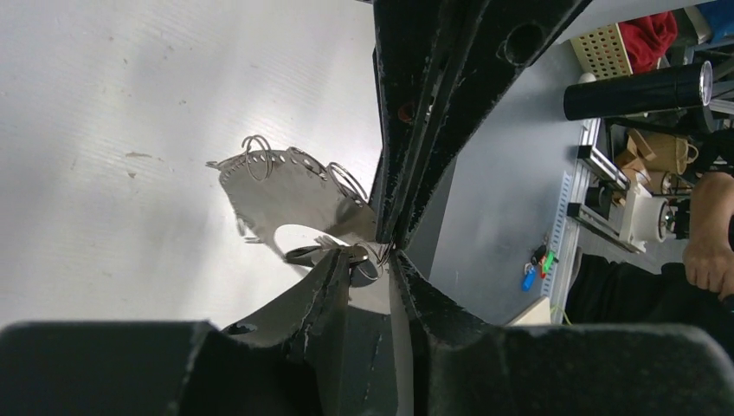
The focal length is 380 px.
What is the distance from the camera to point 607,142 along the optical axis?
273.1 centimetres

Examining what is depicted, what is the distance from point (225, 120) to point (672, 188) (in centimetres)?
376.7

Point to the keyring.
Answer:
(257,158)

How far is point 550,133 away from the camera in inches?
27.60

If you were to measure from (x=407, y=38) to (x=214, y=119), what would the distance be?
28.0 centimetres

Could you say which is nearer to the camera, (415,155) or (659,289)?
(415,155)

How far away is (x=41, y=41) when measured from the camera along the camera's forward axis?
25.3cm

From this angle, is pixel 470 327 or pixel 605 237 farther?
pixel 605 237

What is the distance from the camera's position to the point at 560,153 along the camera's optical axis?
73.0 centimetres

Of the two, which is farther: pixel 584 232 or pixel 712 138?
pixel 712 138

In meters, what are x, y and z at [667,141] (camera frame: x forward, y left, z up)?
(2.833, -2.260, 0.532)

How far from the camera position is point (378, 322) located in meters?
0.462

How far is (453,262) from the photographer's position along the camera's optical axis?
546 mm

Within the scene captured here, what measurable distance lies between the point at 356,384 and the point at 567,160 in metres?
0.600

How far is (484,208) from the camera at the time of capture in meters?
0.585

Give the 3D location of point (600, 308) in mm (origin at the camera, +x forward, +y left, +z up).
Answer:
(918, -563, -238)

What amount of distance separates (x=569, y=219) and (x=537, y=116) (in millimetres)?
245

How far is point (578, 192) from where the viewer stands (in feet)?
2.609
